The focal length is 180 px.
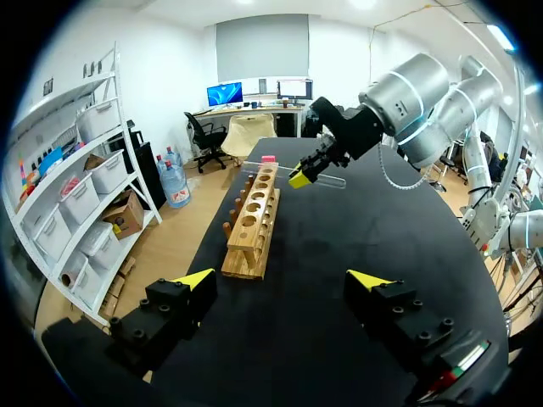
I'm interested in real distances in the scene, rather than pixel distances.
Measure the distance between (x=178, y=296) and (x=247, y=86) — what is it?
3.129 m

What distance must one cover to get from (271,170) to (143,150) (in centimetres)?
166.7

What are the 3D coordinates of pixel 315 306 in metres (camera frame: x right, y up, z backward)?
(0.050, -0.141, -0.223)

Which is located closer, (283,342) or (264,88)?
(283,342)

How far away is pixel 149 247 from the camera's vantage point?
122.5 centimetres

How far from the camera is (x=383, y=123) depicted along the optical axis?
8.92 inches

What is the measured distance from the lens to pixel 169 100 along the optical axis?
1763 millimetres

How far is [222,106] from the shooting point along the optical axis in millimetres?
2465

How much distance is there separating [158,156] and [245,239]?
2.048 metres

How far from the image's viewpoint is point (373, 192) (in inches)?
17.98

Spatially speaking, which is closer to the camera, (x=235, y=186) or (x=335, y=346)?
(x=335, y=346)

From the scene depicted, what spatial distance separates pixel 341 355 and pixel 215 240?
29.4 centimetres

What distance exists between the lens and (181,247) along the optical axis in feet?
4.121

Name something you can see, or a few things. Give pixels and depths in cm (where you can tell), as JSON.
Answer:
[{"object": "tube", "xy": [331, 180]}, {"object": "rack", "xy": [250, 224], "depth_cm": 25.5}]

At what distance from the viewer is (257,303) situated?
23.1cm

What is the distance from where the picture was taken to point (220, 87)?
7.378ft

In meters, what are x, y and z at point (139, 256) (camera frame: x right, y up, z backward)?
(-1.198, -0.420, -1.137)

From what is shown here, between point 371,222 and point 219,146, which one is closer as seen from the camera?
point 371,222
